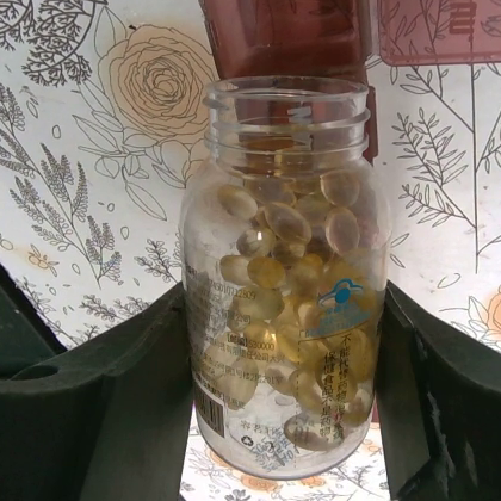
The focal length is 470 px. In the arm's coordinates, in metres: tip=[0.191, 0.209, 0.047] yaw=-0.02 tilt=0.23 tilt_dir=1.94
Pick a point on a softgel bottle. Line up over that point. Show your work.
Softgel bottle: at (284, 227)
Going straight down, the gripper lands at: (287, 283)
Error right in the image ≈ 0.003 m
Error up in the image ≈ 0.046 m
Image right, in the arm's axes = (cos(yaw), sin(yaw)) = (cos(-0.02), sin(-0.02)) = (1.000, -0.020)
Image up, in the arm's axes = (-sin(yaw), cos(yaw)) = (0.020, 1.000)
Move = error right · image right + error up · image up = 0.003 · (1.000, -0.020) + 0.046 · (0.020, 1.000) = (0.004, 0.046) m
New position = tip + move = (0.191, 0.209) + (0.004, 0.046) = (0.195, 0.255) m
Length of the move = √(0.004² + 0.046²) = 0.046 m
Lined up to begin with (within 0.02 m)? 0.046 ≥ 0.02, so no
